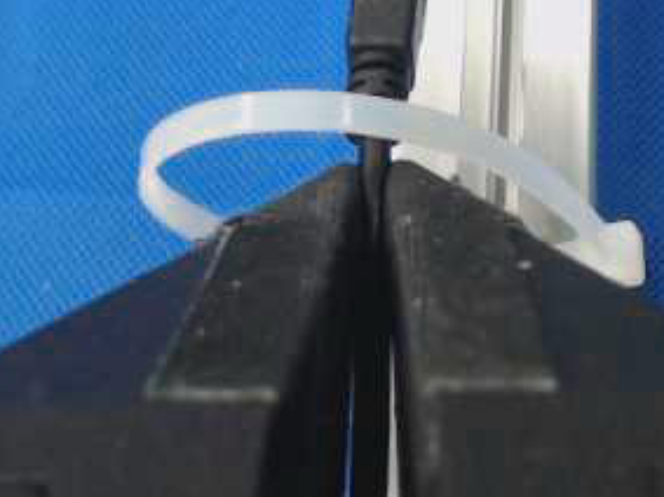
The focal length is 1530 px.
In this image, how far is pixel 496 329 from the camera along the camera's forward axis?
0.310ft

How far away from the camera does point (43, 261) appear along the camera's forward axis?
239mm

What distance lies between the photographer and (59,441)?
0.077 meters

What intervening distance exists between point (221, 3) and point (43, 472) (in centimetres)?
18.8

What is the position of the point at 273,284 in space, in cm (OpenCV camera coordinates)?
(-0.4, 0.2, 10.6)

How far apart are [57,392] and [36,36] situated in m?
0.182

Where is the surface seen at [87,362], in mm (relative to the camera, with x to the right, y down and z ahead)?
(-14, 6, 88)

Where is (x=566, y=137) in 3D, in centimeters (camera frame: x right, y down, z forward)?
(3.3, -1.5, 21.0)

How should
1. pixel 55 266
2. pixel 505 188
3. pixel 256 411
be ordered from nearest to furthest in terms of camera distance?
pixel 256 411
pixel 505 188
pixel 55 266

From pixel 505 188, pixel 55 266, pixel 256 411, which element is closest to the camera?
pixel 256 411

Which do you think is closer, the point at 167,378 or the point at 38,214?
the point at 167,378

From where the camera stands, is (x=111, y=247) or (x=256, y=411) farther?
(x=111, y=247)

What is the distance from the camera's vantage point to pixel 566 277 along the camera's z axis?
0.347 feet

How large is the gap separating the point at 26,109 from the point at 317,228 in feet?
0.452

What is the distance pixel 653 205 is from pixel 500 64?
1.38 inches

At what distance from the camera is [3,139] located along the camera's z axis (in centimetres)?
24.8

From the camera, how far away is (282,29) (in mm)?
253

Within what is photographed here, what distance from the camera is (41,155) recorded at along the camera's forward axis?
0.246m

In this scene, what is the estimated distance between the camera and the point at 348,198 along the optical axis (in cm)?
14.0

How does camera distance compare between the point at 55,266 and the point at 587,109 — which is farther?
the point at 55,266

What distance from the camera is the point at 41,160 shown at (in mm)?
246

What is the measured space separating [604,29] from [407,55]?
98 millimetres
